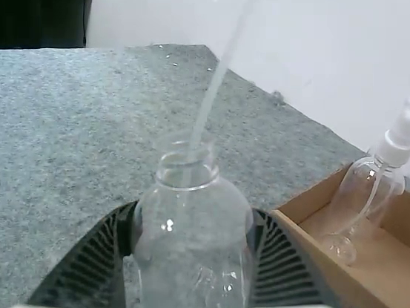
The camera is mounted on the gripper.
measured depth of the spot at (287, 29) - 601 millimetres
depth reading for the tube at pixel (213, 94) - 569 millimetres
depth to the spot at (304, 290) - 84 millimetres
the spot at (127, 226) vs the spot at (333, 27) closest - The spot at (127, 226)
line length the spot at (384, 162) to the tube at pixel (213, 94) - 331 millimetres
